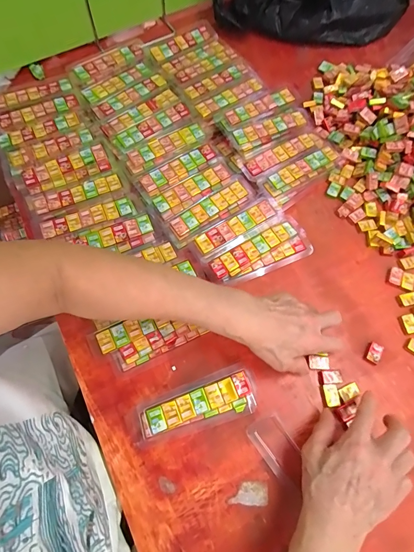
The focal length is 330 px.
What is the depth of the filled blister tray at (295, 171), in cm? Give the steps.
Opposite edges: (265, 189), (336, 152)
Real size: about 12.4 cm
Size in pixels = sqrt((336 - 265)^2 + (189 - 152)^2) = 80 px
Depth = focal length * real size / size in pixels = 330 * 12.4 / 80 = 51.1 cm
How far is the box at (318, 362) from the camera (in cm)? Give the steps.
Opposite edges: (308, 363), (329, 363)
Real size: about 2.7 cm
Size in pixels = 329 - 308 = 21 px
Depth = focal length * real size / size in pixels = 330 * 2.7 / 21 = 42.4 cm
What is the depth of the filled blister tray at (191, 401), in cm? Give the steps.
Opposite edges: (138, 419), (253, 389)
Real size: about 13.8 cm
Size in pixels = sqrt((253 - 138)^2 + (419 - 389)^2) = 119 px
Depth = focal length * real size / size in pixels = 330 * 13.8 / 119 = 38.3 cm
